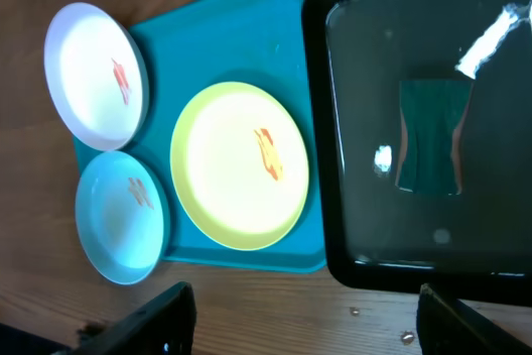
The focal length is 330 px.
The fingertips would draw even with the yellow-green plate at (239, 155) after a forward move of 0.282m.
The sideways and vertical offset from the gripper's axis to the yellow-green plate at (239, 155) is 0.077m left and 0.060m down.
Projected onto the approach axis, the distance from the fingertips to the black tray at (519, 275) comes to 0.144m.
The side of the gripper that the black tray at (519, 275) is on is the right.
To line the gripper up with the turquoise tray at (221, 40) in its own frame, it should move 0.096m left and 0.062m up.
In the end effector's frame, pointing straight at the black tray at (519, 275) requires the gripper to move down.
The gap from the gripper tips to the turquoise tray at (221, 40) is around 0.347m.
